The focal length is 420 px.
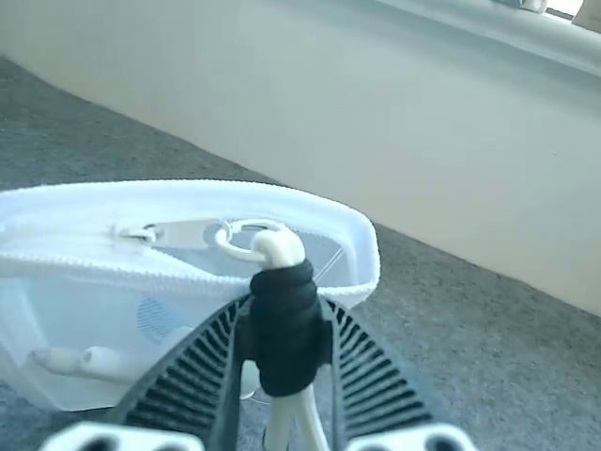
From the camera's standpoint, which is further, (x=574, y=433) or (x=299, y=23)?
(x=299, y=23)

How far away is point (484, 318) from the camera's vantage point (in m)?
0.440

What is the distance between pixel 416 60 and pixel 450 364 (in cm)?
30.7

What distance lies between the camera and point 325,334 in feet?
0.397

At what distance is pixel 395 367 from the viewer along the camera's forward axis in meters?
0.094

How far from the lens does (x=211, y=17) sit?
0.503 m

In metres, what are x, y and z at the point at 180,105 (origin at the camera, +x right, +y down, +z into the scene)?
(-0.178, -0.163, 0.576)

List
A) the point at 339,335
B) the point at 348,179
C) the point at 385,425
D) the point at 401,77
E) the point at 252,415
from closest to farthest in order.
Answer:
the point at 385,425
the point at 339,335
the point at 252,415
the point at 401,77
the point at 348,179

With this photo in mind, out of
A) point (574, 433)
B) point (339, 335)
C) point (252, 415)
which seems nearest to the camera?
point (339, 335)

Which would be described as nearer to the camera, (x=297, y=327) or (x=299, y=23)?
(x=297, y=327)

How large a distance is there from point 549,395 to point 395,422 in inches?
14.66

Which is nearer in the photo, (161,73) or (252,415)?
(252,415)

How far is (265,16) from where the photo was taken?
48.1 cm

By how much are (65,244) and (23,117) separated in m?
0.485

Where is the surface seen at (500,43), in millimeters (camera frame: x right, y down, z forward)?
(184, -179, 417)

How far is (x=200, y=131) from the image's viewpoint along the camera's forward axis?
0.583m

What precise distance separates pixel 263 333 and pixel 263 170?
1.545 ft

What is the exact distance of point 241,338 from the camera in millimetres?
116

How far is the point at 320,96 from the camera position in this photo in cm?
50.5

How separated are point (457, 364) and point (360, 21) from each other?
356 millimetres

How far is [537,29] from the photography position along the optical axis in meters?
0.394

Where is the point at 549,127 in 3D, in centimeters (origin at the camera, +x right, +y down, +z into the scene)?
(24.4, -10.1, 43.6)
